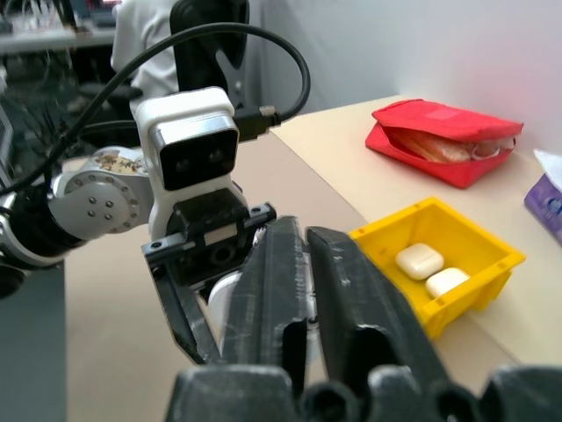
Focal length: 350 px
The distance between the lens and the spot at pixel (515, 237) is 46.8cm.
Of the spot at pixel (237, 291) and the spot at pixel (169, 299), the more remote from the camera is the spot at pixel (169, 299).
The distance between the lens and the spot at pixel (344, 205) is 51.1cm.
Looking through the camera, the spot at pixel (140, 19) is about 107.5cm away.
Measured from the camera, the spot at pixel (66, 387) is 30.2cm away.
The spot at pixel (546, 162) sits 47.7cm from the camera.
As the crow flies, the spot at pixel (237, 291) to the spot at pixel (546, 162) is 56.9cm.
